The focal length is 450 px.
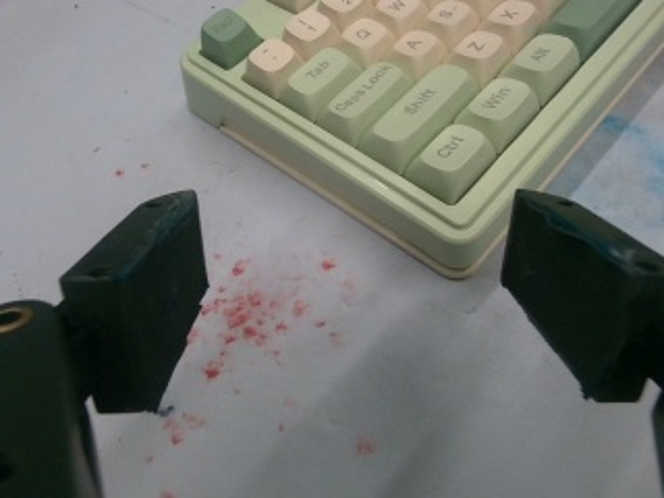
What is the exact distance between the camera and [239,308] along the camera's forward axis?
15.1 centimetres

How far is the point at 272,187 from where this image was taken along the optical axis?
0.577 feet

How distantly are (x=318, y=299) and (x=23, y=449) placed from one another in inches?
4.00

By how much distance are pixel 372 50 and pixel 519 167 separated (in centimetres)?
6.7

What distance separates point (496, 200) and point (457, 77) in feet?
0.141

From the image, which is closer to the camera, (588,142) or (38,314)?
(38,314)

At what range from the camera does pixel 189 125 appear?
20.5 cm

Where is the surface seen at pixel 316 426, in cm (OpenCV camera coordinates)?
(-0.4, 5.0, 12.6)

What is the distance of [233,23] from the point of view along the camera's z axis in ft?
0.558

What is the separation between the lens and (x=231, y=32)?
16.9 centimetres

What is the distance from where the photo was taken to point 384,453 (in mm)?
119

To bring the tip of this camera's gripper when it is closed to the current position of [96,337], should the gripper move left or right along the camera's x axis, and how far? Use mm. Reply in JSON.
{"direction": "left", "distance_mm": 43}

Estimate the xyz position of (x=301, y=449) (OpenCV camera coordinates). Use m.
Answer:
(-0.008, 0.055, 0.124)

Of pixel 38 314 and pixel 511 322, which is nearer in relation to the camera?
pixel 38 314

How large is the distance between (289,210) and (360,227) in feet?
0.093

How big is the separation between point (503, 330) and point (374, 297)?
0.039 metres

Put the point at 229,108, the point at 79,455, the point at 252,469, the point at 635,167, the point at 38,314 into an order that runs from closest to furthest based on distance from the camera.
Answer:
the point at 79,455, the point at 38,314, the point at 252,469, the point at 635,167, the point at 229,108

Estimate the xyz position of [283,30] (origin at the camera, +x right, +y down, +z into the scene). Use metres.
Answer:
(-0.019, -0.087, 0.178)

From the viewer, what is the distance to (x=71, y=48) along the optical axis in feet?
0.863

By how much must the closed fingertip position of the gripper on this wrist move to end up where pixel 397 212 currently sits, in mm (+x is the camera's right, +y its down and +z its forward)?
(15, -6, 28)

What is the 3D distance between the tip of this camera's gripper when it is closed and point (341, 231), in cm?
5.1

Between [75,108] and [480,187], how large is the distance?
0.209 m

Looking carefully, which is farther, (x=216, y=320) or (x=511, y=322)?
(x=216, y=320)

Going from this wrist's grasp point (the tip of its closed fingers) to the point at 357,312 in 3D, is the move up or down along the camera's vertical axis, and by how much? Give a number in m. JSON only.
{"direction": "down", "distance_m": 0.024}

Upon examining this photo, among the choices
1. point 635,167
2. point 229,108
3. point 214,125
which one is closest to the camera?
point 635,167

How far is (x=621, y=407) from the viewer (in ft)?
0.372

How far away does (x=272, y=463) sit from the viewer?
0.124m
